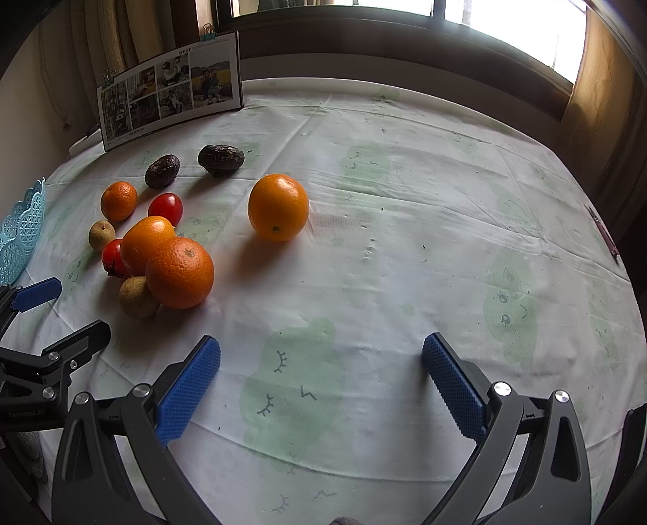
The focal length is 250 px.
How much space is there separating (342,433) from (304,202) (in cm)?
12.0

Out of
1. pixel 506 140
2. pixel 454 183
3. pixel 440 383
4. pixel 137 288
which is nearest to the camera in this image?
pixel 440 383

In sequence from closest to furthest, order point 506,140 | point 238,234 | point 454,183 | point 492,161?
point 238,234 < point 454,183 < point 492,161 < point 506,140

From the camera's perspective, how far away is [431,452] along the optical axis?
0.258 ft

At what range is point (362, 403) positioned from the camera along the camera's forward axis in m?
0.096

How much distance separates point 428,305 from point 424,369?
0.035 meters

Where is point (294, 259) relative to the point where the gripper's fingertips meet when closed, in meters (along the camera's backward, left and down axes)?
(-0.013, 0.017, -0.041)

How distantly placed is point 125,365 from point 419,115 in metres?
0.423

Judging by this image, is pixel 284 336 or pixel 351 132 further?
pixel 351 132

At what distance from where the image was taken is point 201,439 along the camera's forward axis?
0.083m

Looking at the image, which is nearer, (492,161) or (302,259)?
(302,259)

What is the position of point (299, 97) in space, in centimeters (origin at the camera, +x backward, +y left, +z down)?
(-33.2, 3.5, -27.3)

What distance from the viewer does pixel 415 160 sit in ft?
0.697

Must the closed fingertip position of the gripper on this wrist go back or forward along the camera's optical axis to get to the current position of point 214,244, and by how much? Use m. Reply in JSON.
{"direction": "forward", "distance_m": 0.022}

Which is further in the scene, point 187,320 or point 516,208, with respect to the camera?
point 516,208

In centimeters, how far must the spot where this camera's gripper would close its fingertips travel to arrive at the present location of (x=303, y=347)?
2.0

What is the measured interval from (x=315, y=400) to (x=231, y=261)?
9.2 centimetres

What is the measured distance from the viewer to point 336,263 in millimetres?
140

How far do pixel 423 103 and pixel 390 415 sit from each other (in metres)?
0.421

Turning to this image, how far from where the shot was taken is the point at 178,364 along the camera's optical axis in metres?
0.080

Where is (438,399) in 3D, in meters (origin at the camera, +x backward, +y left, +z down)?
(-0.094, -0.054, 0.061)

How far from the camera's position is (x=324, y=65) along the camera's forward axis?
0.515 meters

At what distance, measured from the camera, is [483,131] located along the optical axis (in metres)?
0.287

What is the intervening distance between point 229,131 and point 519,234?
32.9 cm

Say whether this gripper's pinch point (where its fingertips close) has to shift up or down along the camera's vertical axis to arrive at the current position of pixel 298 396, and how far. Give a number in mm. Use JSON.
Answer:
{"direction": "down", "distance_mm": 20}

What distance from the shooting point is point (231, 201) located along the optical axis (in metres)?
0.177

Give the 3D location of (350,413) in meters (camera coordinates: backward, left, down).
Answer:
(-0.093, -0.012, 0.063)
